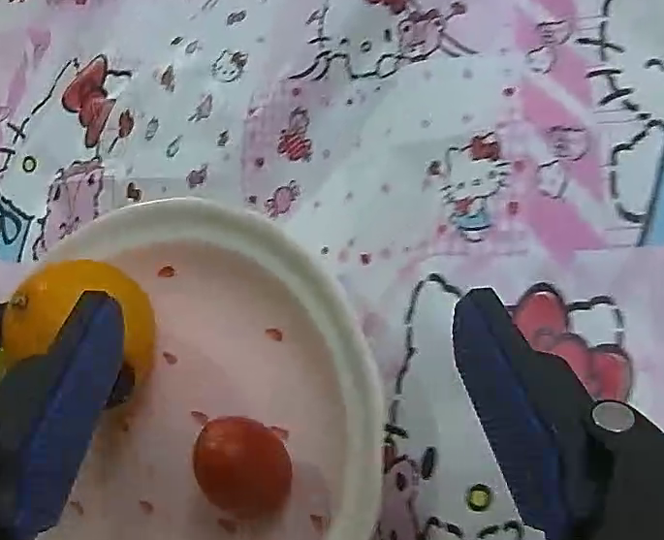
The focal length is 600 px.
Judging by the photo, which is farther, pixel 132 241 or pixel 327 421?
pixel 132 241

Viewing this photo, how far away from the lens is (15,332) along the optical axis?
20.3 cm

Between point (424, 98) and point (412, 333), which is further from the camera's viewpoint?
point (424, 98)

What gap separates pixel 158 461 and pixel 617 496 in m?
0.190

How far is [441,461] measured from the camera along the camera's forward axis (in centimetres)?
16.9

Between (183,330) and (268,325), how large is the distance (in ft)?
0.138

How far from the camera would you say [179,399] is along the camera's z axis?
0.229 m

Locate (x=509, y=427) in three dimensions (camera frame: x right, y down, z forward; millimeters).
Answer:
(29, 27, 94)

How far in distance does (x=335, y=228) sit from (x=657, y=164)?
0.383 ft

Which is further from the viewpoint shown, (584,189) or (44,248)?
(44,248)

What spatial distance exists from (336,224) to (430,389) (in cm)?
7.3

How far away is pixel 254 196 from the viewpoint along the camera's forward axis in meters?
0.239

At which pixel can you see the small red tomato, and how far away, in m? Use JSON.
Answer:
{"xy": [243, 466], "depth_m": 0.174}

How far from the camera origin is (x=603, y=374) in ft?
0.524

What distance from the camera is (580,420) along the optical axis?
84mm

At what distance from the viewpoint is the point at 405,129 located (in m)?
0.220

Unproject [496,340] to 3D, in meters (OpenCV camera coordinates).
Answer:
(0.029, 0.013, 0.104)

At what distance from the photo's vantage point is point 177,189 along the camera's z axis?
0.816 feet
